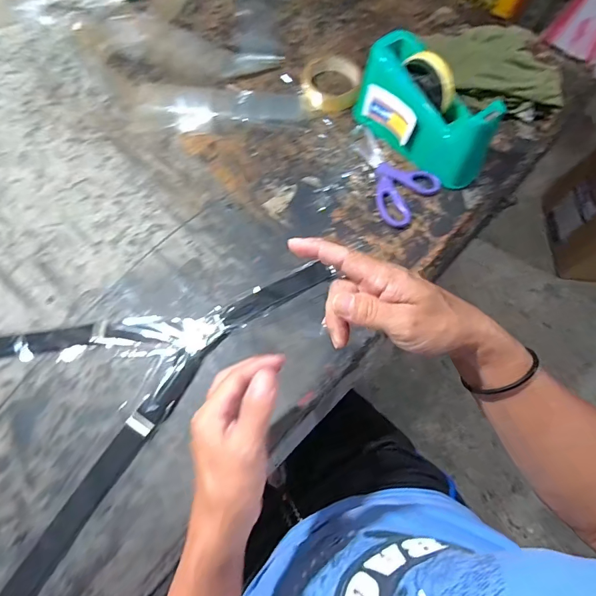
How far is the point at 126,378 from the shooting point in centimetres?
43.2

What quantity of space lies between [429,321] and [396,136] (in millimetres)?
354

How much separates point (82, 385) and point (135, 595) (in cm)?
21.3

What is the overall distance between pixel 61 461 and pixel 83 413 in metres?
0.050

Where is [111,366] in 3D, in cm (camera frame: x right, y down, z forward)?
(-21.2, 7.8, 43.4)

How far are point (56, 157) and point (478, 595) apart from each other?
0.658m

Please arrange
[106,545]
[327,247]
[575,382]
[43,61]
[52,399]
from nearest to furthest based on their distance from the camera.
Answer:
[327,247] → [106,545] → [52,399] → [43,61] → [575,382]

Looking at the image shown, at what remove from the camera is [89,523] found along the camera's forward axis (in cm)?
37.6

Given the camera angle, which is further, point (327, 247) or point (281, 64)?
point (281, 64)

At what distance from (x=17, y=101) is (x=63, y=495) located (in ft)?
1.837

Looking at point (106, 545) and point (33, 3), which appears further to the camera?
point (33, 3)

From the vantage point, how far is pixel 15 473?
391mm

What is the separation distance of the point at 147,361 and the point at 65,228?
21.6 centimetres

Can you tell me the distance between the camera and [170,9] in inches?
25.54

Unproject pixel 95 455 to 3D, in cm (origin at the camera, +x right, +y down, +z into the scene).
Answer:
(-21.3, 16.5, 40.1)

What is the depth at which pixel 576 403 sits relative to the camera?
0.305 meters

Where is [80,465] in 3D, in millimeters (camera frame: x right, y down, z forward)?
(-227, 175, 397)

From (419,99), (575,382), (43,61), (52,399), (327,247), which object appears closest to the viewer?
(327,247)

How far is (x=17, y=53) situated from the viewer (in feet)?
1.966

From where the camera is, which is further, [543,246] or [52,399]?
[543,246]

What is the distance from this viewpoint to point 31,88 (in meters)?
0.581

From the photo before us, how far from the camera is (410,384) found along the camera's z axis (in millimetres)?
1135

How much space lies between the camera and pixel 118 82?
59.2 centimetres
